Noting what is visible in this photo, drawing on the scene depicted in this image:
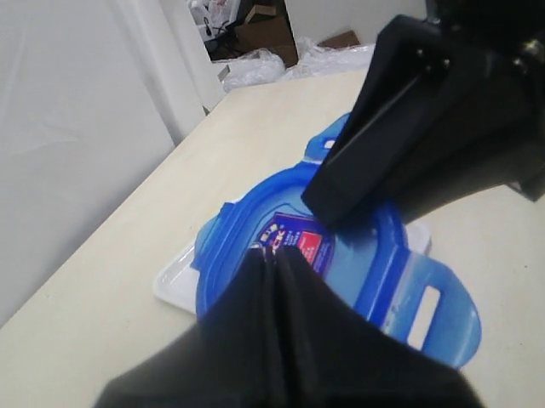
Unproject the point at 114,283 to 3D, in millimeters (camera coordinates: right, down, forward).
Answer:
(-187, 119, 505)

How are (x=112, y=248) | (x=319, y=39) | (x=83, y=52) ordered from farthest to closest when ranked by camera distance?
1. (x=319, y=39)
2. (x=83, y=52)
3. (x=112, y=248)

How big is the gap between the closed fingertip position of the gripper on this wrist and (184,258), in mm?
396

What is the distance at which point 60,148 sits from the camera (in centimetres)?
59.7

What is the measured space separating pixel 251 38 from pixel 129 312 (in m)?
2.307

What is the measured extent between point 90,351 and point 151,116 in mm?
456

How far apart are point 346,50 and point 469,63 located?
1.549 meters

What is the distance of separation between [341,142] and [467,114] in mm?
48

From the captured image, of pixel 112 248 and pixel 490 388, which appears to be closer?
pixel 490 388

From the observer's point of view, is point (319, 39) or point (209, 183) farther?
point (319, 39)

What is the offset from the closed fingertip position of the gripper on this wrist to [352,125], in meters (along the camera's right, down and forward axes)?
(0.031, -0.056, 0.050)

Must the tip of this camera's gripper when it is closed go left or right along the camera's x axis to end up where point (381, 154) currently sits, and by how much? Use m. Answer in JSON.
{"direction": "right", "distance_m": 0.039}

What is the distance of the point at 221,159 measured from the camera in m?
0.711

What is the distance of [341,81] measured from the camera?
0.858 meters

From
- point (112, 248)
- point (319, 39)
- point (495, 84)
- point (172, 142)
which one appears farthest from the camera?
point (319, 39)

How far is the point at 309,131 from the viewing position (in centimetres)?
70.7

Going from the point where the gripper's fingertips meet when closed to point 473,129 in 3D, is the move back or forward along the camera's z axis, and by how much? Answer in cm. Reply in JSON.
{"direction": "forward", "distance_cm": 2.3}

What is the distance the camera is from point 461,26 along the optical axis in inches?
5.67

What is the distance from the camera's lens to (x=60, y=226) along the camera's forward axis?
589mm

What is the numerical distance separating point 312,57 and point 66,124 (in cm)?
118.2

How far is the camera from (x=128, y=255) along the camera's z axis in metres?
0.546

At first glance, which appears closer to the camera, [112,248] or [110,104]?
[112,248]

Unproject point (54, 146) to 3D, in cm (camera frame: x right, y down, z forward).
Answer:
(-30.2, -5.3, 58.8)

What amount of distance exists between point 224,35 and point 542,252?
2.528 metres

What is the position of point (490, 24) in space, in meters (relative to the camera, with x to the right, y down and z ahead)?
(0.072, -0.052, 0.138)

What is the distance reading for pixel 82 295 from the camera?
1.650 ft

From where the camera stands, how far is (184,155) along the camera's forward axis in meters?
0.769
